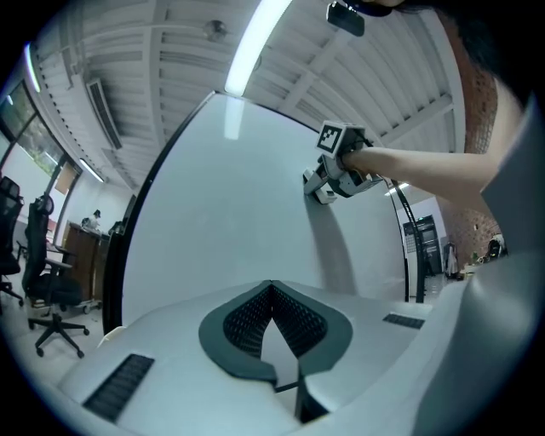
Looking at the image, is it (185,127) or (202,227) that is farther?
(185,127)

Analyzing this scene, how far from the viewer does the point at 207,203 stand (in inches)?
9.48

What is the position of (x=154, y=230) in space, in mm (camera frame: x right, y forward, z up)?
(-218, 188, -25)

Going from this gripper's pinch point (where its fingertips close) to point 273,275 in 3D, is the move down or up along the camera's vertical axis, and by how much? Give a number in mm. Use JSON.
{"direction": "down", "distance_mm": 68}

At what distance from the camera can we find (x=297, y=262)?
0.280 m

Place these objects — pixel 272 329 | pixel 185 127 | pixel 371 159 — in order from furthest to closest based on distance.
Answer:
pixel 185 127 → pixel 272 329 → pixel 371 159

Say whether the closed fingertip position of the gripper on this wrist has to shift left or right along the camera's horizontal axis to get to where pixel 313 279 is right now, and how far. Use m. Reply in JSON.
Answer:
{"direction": "right", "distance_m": 0.092}

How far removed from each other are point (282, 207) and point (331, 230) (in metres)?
0.165

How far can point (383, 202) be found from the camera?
1.891ft

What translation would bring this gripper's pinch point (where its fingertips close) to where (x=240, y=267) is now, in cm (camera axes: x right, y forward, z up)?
(-6.9, 12.2, -4.4)

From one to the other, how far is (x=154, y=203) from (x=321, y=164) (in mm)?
360

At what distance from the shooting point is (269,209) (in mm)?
290

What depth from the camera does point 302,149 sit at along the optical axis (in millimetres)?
404

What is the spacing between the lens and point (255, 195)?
0.943 feet

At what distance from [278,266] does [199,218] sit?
0.614 ft

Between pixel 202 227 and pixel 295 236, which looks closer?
pixel 202 227

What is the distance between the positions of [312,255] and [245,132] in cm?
38.7

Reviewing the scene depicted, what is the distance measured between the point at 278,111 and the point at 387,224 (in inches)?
29.25

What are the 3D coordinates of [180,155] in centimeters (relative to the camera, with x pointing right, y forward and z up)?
(-21.2, 24.4, 14.3)

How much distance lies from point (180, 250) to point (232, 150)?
0.853 ft

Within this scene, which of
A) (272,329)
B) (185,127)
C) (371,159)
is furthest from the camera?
(185,127)

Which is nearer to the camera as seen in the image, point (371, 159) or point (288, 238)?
point (371, 159)

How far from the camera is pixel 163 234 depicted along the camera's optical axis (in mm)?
194

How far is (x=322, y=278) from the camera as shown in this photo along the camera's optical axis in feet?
0.963

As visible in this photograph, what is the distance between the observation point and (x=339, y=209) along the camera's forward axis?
387 millimetres

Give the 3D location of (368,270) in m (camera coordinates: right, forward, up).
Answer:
(0.340, 0.373, -0.190)

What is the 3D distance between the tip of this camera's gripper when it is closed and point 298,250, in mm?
189
